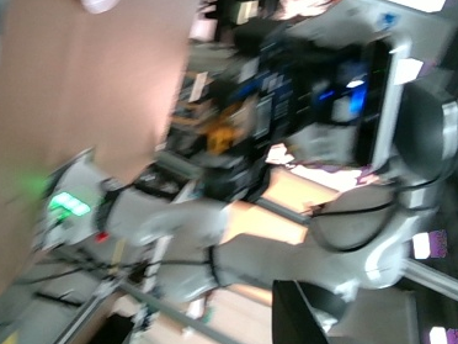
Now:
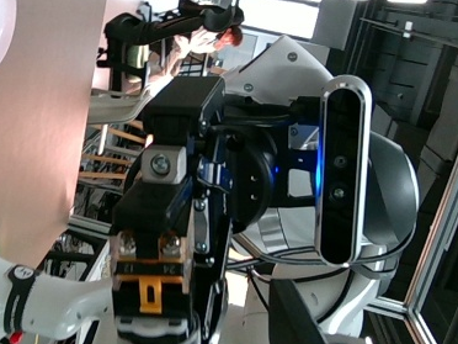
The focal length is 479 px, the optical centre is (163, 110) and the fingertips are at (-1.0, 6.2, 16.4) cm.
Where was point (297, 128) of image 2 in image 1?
[346, 69]
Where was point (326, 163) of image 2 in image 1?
[365, 96]
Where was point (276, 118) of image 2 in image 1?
[326, 57]
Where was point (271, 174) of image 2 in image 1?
[318, 98]
